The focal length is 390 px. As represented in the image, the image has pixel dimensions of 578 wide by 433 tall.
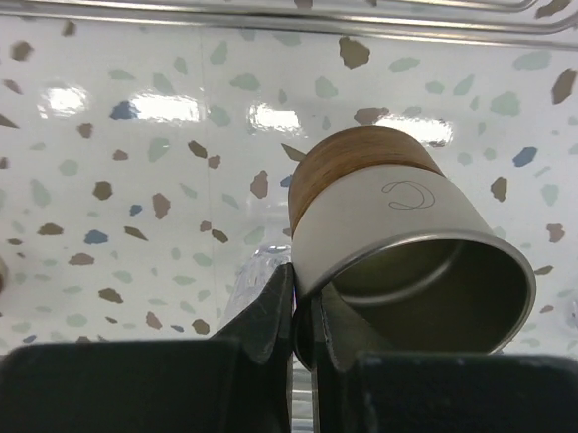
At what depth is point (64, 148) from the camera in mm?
258

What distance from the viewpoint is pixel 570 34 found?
213mm

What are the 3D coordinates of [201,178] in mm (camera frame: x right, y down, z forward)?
(-59, -25, 266)

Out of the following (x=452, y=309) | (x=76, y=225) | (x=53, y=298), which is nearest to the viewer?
(x=452, y=309)

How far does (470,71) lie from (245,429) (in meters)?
0.238

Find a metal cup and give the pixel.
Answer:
[406,245]

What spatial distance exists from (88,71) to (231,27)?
3.47 inches

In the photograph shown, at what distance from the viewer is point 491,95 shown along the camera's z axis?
0.759ft

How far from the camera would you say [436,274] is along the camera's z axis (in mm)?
161

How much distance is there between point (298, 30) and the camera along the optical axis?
218 mm

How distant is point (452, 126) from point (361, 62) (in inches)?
2.80

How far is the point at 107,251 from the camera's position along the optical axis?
299 mm

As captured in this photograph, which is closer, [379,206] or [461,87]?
[379,206]

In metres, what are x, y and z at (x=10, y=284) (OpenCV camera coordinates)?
(-0.224, 0.055, 0.319)

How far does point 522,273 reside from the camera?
0.389ft

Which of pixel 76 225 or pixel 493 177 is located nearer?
pixel 493 177

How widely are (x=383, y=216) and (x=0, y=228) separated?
0.979 ft

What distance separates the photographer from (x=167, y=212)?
0.918 ft
